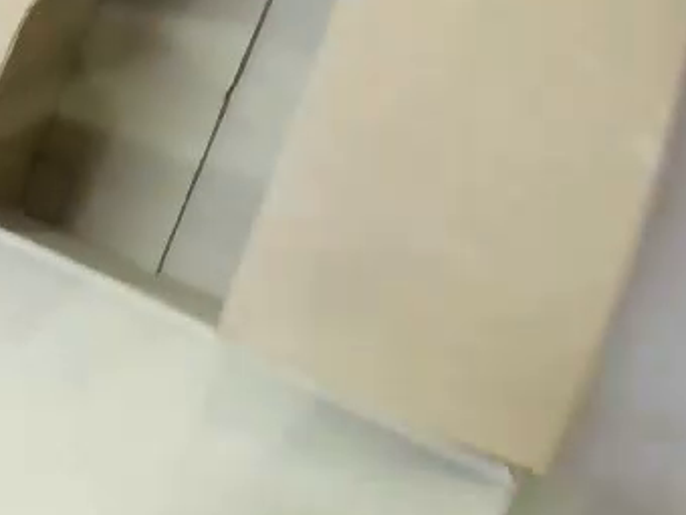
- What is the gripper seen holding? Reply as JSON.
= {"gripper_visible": false, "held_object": null}
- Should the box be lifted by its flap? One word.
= No
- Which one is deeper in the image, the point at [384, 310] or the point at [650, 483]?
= point at [650, 483]
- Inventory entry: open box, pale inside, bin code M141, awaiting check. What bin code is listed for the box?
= The bin code listed for the box is M141.
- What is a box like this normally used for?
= It is normally used to store or carry things.
